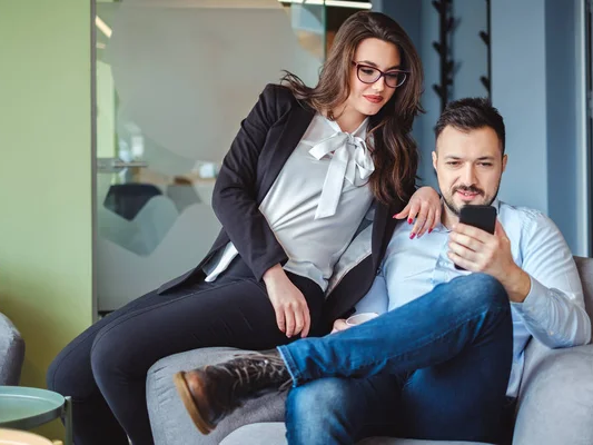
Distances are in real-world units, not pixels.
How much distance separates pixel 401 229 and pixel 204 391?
88 cm

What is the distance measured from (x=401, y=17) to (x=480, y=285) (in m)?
4.97

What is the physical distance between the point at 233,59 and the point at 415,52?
3.26 m

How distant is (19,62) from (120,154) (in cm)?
214

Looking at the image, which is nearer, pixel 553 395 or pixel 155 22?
pixel 553 395

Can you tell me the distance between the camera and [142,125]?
5244 mm

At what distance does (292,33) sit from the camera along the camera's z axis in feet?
17.4

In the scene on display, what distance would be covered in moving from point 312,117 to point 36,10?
1438 mm

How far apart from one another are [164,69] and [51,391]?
3539 mm

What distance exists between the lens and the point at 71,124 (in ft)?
10.3

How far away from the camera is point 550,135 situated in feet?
14.7

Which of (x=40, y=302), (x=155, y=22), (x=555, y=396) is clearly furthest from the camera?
(x=155, y=22)

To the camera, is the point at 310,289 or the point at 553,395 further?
the point at 310,289

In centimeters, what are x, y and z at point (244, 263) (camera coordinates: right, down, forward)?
(-14, 11, 213)

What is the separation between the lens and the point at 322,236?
2136 mm

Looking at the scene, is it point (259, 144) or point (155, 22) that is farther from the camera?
point (155, 22)

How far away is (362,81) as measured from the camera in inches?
85.3

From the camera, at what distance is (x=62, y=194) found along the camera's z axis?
313cm

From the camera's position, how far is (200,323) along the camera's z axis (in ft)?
6.53

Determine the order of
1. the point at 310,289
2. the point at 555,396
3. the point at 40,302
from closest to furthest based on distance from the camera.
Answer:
the point at 555,396 → the point at 310,289 → the point at 40,302

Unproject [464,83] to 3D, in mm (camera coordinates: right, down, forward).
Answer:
(1167, -963, 5700)

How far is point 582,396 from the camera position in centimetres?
155

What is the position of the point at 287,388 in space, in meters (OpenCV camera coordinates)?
(-0.02, 0.34, 1.67)
